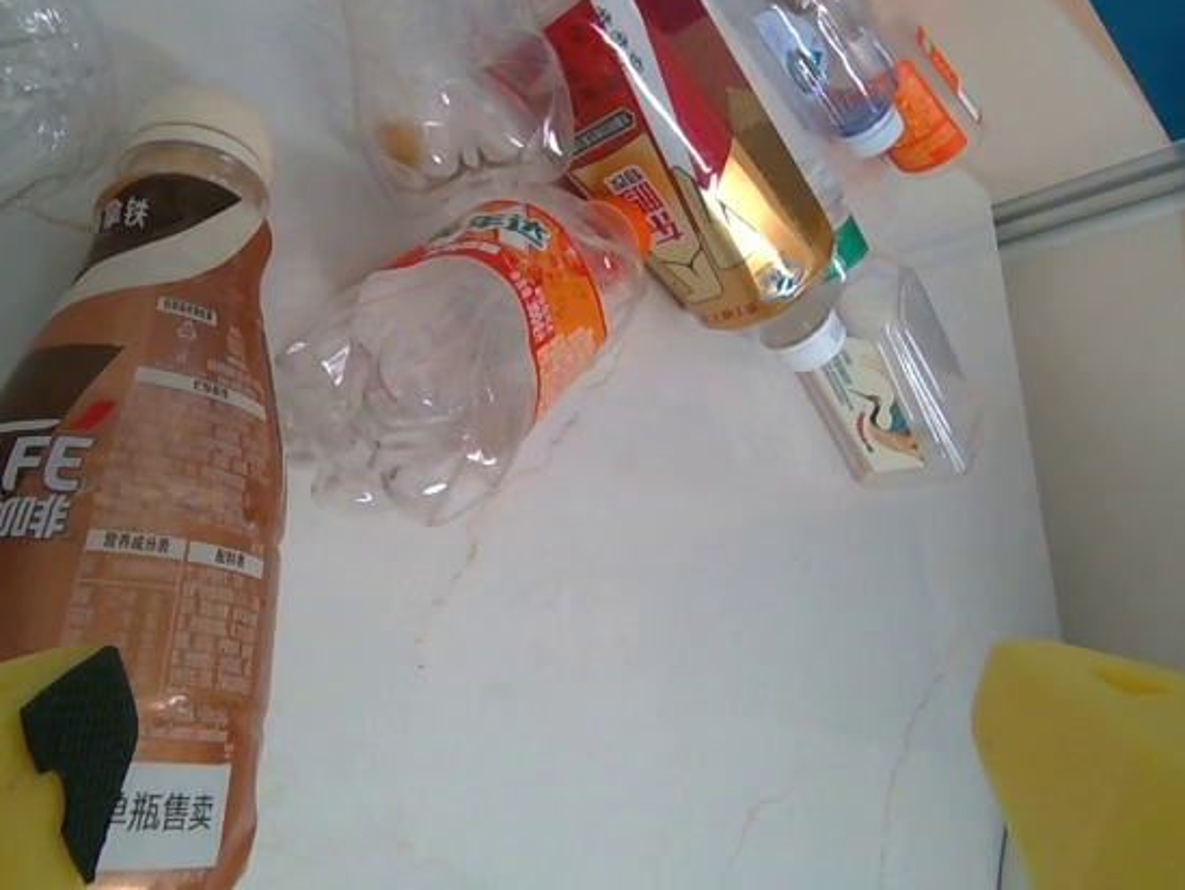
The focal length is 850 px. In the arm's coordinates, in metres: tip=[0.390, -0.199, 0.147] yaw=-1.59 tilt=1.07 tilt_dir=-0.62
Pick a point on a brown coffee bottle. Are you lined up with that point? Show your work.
Brown coffee bottle: at (104, 502)
Going straight down, the gripper lands at: (248, 687)
Gap right in the image ≈ -0.027 m
Gap up in the image ≈ 0.028 m
Image right, in the arm's axes = (cos(yaw), sin(yaw)) = (cos(-1.59), sin(-1.59)) = (-0.019, -1.000)
Image up, in the arm's axes = (-sin(yaw), cos(yaw)) = (1.000, -0.019)
Move = gap right * image right + gap up * image up = -0.027 * (-0.019, -1.000) + 0.028 * (1.000, -0.019) = (0.029, 0.026) m
Target = tip + move = (0.390, -0.199) + (0.029, 0.026) = (0.419, -0.173) m
Distance to move = sqrt(0.029^2 + 0.026^2) = 0.039 m
Lined up (within 0.02 m)? 0.039 >= 0.02, so no
